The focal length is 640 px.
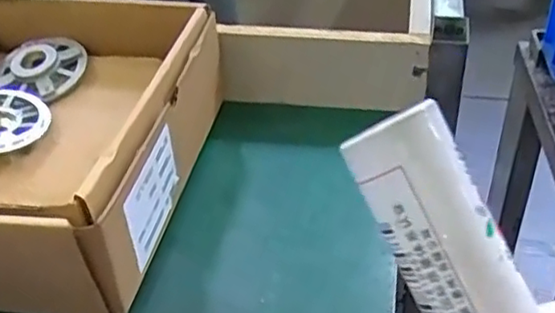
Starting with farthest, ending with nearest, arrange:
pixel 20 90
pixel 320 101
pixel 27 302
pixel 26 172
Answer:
pixel 320 101
pixel 20 90
pixel 26 172
pixel 27 302

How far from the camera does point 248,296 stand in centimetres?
41.0

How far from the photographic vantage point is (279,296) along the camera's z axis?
402mm

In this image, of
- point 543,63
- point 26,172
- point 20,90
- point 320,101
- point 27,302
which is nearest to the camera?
point 27,302

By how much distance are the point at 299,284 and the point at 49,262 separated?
0.491ft

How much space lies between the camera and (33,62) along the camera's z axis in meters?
0.543

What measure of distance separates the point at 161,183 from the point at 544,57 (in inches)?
19.66

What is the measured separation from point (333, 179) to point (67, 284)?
21.3 centimetres

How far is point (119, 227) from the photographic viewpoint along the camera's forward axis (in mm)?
373

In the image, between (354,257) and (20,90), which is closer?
(354,257)

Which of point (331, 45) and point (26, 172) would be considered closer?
point (26, 172)

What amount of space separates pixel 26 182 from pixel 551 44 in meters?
0.555

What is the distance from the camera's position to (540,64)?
2.362 ft

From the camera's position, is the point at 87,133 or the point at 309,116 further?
the point at 309,116

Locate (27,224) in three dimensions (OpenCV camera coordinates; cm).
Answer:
(-12.7, 3.5, 33.1)

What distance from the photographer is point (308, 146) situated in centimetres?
52.5

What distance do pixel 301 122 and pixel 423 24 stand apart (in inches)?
6.31

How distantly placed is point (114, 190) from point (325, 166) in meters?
0.189

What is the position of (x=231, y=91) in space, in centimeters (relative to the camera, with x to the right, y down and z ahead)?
(-4.1, -5.8, 57.5)

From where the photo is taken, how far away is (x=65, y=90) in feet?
1.727

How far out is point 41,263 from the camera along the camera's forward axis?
35.3cm

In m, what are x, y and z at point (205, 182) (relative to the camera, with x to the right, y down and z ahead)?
(-0.055, 0.020, 0.489)

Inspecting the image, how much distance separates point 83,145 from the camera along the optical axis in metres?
0.473
